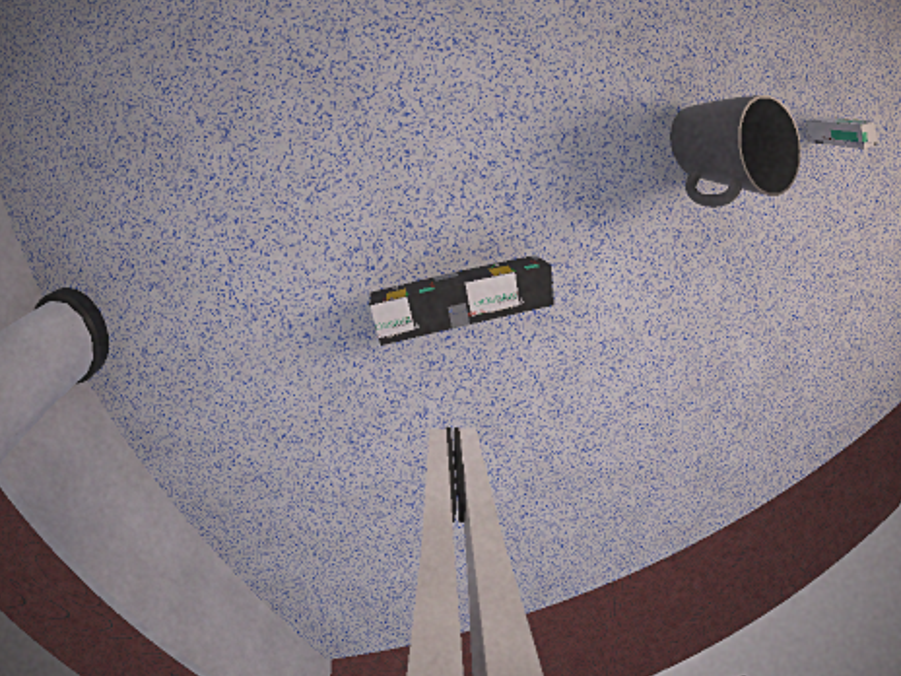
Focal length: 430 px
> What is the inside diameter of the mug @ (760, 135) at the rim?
73 millimetres.
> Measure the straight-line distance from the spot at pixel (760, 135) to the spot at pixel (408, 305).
331 millimetres.
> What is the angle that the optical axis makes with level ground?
66 deg.
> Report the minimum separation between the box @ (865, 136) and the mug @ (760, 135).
137 millimetres.
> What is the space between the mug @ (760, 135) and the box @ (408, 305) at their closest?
135 millimetres.
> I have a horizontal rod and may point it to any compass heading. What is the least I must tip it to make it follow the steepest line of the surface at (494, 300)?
0 deg.
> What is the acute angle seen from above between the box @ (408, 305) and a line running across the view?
11 deg.
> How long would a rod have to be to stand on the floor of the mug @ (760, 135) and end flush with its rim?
85 millimetres.
